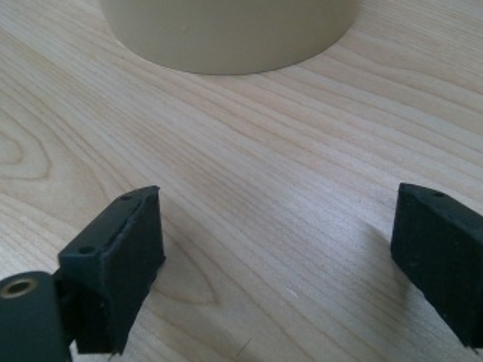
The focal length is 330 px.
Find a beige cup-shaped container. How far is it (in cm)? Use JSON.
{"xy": [207, 36], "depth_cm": 12.4}
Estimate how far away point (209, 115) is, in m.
0.13
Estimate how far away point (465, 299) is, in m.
0.07
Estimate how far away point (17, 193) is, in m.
0.11
